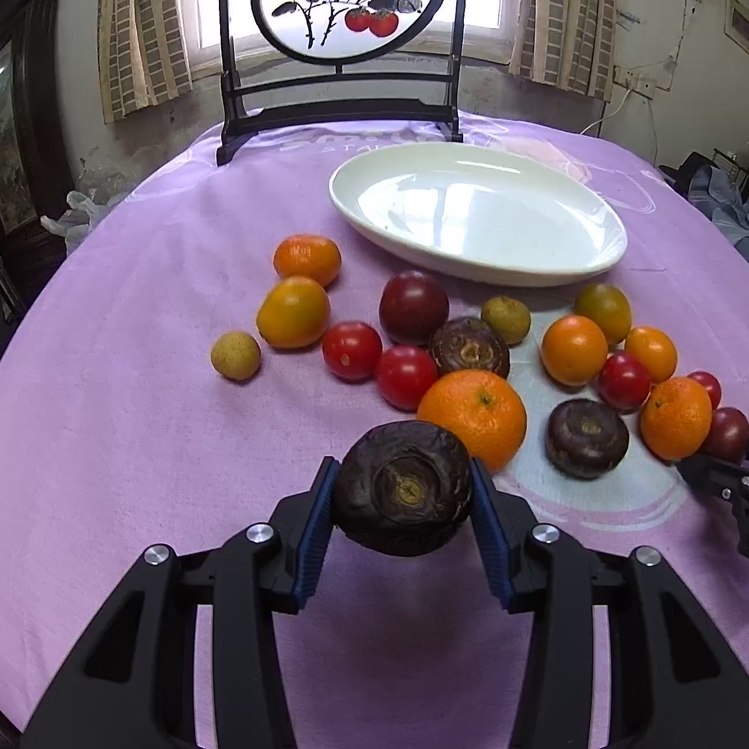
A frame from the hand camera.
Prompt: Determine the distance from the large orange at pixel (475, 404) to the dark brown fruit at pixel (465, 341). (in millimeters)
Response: ~49 mm.

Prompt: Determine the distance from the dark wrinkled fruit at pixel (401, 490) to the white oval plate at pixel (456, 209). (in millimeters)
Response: ~263 mm.

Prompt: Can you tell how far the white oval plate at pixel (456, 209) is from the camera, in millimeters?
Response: ~284 mm.

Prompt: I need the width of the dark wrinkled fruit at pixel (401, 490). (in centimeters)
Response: ~4.2 cm.

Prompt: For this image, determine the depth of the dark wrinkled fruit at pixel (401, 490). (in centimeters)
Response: ~10.1 cm.

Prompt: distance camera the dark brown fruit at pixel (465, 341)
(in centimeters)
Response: ~17.1 cm.

